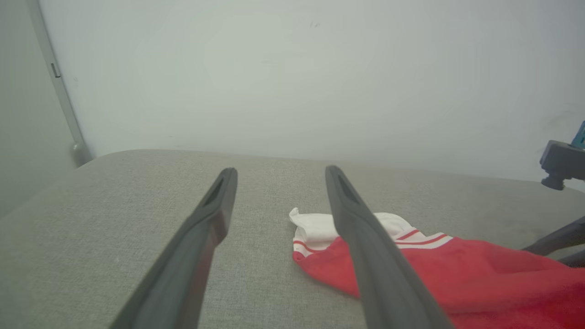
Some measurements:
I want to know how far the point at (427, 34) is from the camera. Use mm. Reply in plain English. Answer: The distance between the lens and the point at (427, 34) is 514 millimeters.
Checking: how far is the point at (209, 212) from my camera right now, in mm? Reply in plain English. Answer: The point at (209, 212) has a depth from the camera of 78 millimeters.
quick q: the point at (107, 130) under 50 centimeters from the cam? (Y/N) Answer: N
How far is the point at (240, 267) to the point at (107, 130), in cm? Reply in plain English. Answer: From the point at (240, 267) to the point at (107, 130) it is 67.2 centimeters.
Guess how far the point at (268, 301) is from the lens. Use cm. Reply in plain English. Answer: The point at (268, 301) has a depth from the camera of 20.1 centimeters.
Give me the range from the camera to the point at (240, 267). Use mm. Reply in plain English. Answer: The point at (240, 267) appears at a camera distance of 227 millimeters.
